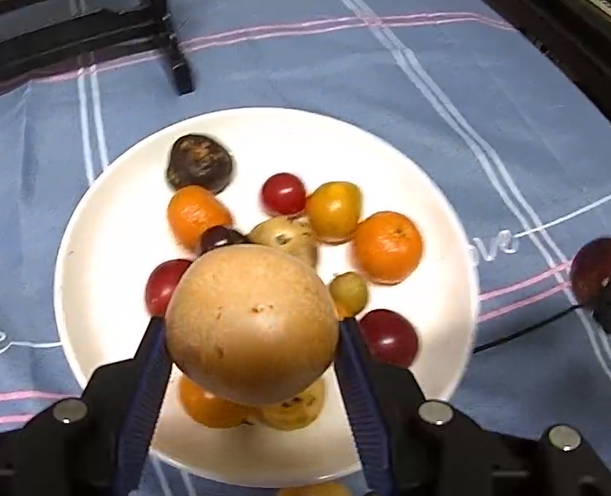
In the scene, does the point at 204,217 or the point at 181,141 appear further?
the point at 181,141

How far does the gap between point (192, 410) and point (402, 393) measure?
0.495 feet

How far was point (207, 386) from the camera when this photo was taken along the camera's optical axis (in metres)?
0.108

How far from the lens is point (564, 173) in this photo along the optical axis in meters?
0.367

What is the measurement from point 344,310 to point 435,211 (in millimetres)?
101

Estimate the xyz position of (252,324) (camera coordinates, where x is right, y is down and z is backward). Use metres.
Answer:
(-0.012, 0.018, -0.102)

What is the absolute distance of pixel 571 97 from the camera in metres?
0.442

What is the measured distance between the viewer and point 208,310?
0.104 m

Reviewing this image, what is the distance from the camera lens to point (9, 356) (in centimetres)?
22.3

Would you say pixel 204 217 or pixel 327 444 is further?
pixel 204 217

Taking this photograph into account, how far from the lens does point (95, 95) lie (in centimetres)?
36.6

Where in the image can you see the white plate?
[105,224]

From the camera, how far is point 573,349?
0.922ft

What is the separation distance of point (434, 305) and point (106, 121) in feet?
0.990

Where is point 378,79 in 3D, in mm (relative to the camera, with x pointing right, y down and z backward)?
(72, -157, -400)

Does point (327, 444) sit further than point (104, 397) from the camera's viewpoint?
Yes

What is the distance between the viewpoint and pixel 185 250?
28.1 cm

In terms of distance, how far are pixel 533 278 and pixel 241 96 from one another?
289 mm
